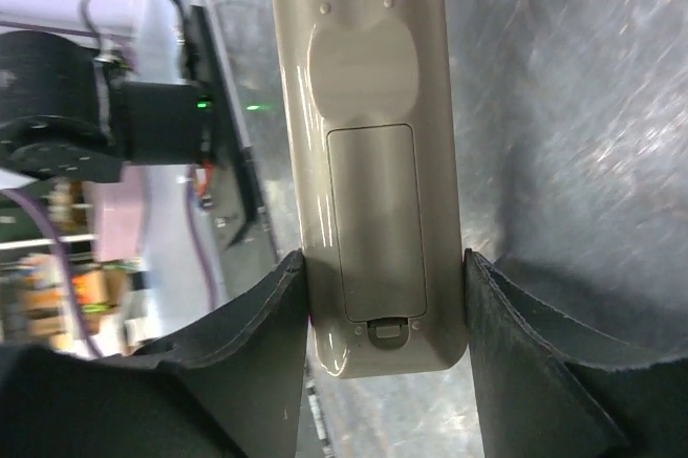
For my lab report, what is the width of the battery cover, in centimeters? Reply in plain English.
I'd say 2.3 cm.

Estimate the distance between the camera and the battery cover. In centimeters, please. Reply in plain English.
Roughly 12.7 cm from the viewpoint.

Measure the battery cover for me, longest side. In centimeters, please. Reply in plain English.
It's 5.4 cm long.

